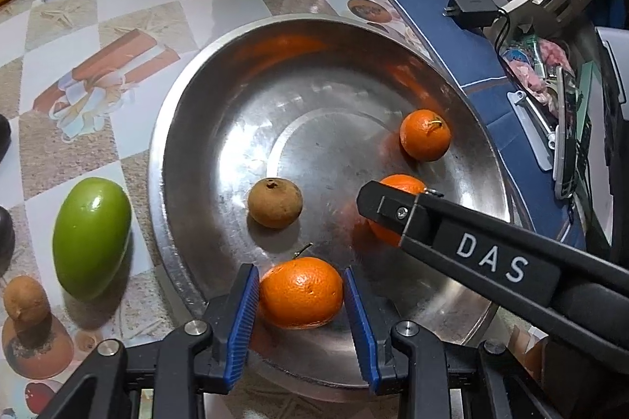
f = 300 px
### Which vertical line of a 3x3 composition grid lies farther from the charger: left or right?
left

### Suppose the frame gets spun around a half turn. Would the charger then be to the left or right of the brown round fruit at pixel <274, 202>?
left

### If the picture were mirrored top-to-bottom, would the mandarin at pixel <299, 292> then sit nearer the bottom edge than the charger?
no

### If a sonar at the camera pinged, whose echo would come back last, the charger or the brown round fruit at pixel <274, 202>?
the charger

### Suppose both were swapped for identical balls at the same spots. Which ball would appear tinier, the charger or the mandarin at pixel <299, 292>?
the charger

